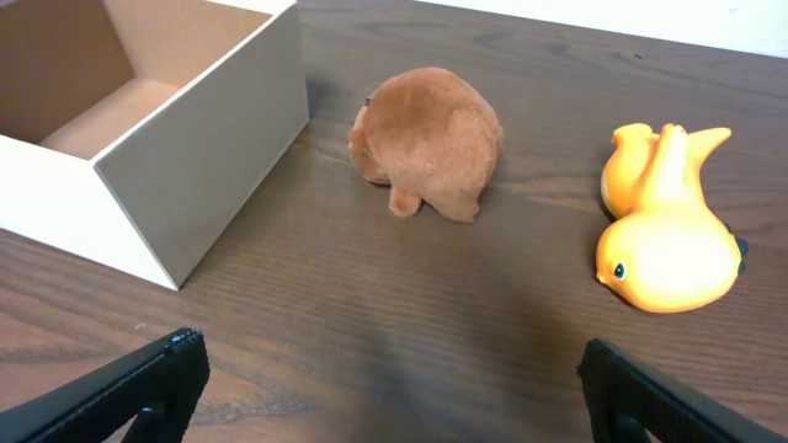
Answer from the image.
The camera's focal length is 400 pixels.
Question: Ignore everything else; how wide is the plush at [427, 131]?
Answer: 9.8 cm.

